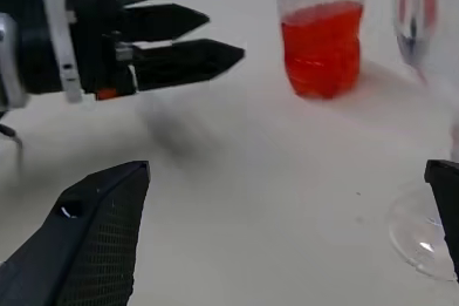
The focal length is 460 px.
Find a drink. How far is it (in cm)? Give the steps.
Pixel: (321, 33)
Edges: (285, 49), (358, 49)
Size in the image = 358 − 285 = 73 px
Physical size ≈ 6.0 cm
Distance = focal length × physical size ÷ size in the image = 460 × 6.0 ÷ 73 = 37.8 cm
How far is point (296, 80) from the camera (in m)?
0.382
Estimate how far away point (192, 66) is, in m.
0.307
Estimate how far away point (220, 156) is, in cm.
34.3
